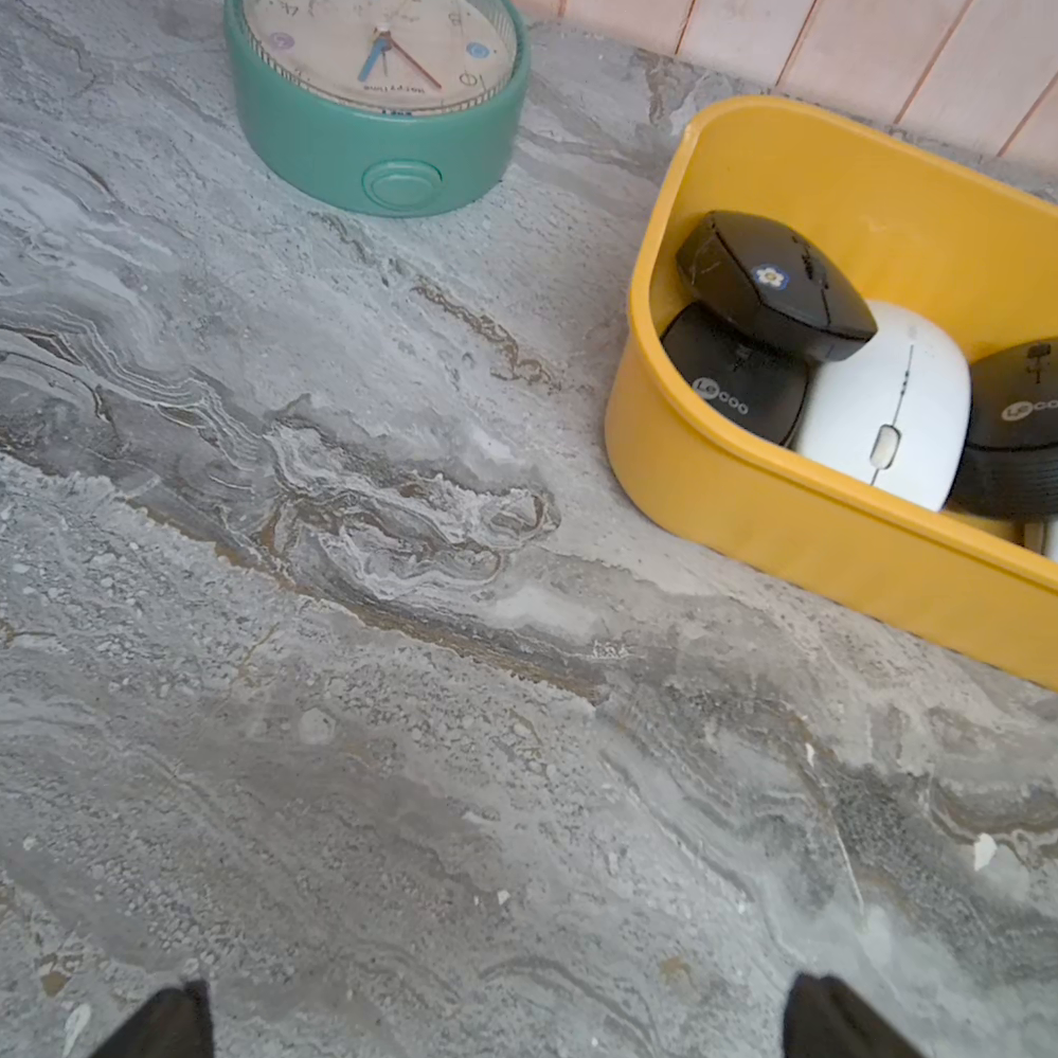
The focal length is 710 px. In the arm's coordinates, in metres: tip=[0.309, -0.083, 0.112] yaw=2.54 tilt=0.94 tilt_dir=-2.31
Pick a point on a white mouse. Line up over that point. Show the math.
White mouse: at (886, 399)
Spot straight below the gripper: (429, 995)
Error right in the picture: about 0.153 m
Error up in the picture: about 0.176 m
Picture right, in the arm's axes = (cos(yaw), sin(yaw)) = (cos(2.54), sin(2.54)) = (-0.824, 0.566)
Picture up, in the arm's axes = (-sin(yaw), cos(yaw)) = (-0.566, -0.824)
Move = error right * picture right + error up * picture up = 0.153 * (-0.824, 0.566) + 0.176 * (-0.566, -0.824) = (-0.226, -0.058) m
Goal = tip + move = (0.309, -0.083) + (-0.226, -0.058) = (0.083, -0.141) m
Length of the move = sqrt((-0.226)^2 + (-0.058)^2) = 0.233 m
Already lined up (within 0.02 m)? 0.233 >= 0.02, so no
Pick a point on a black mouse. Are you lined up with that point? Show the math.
Black mouse: at (738, 373)
Spot straight below the gripper: (429, 995)
Error right in the picture: about 0.096 m
Error up in the picture: about 0.176 m
Picture right, in the arm's axes = (cos(yaw), sin(yaw)) = (cos(2.54), sin(2.54)) = (-0.824, 0.566)
Picture up, in the arm's axes = (-sin(yaw), cos(yaw)) = (-0.566, -0.824)
Move = error right * picture right + error up * picture up = 0.096 * (-0.824, 0.566) + 0.176 * (-0.566, -0.824) = (-0.179, -0.091) m
Goal = tip + move = (0.309, -0.083) + (-0.179, -0.091) = (0.130, -0.174) m
Length of the move = sqrt((-0.179)^2 + (-0.091)^2) = 0.201 m
Lined up (within 0.02 m)? 0.201 >= 0.02, so no
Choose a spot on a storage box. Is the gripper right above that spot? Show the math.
Storage box: at (950, 246)
Spot straight below the gripper: (429, 995)
Error right in the picture: about 0.193 m
Error up in the picture: about 0.247 m
Picture right, in the arm's axes = (cos(yaw), sin(yaw)) = (cos(2.54), sin(2.54)) = (-0.824, 0.566)
Picture up, in the arm's axes = (-sin(yaw), cos(yaw)) = (-0.566, -0.824)
Move = error right * picture right + error up * picture up = 0.193 * (-0.824, 0.566) + 0.247 * (-0.566, -0.824) = (-0.299, -0.094) m
Goal = tip + move = (0.309, -0.083) + (-0.299, -0.094) = (0.010, -0.177) m
Length of the move = sqrt((-0.299)^2 + (-0.094)^2) = 0.313 m
Lined up (within 0.02 m)? 0.313 >= 0.02, so no
